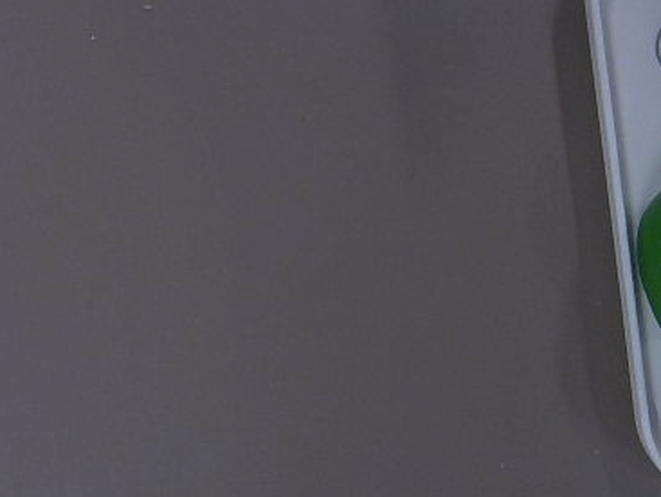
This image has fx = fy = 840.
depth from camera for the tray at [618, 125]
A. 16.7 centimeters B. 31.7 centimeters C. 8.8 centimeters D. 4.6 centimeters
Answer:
B. 31.7 centimeters
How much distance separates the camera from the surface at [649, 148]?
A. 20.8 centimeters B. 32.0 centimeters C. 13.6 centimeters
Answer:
B. 32.0 centimeters
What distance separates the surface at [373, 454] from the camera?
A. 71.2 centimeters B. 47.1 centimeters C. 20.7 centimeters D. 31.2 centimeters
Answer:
D. 31.2 centimeters
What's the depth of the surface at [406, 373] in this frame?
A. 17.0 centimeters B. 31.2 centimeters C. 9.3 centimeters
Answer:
B. 31.2 centimeters
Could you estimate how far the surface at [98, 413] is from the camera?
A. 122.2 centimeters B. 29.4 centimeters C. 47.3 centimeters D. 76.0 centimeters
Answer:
B. 29.4 centimeters
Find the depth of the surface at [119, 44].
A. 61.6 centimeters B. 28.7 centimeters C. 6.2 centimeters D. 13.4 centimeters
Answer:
B. 28.7 centimeters
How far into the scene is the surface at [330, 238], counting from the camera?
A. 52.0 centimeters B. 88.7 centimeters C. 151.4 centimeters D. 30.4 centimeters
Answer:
D. 30.4 centimeters
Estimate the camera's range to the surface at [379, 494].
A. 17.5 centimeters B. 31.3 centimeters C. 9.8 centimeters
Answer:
B. 31.3 centimeters
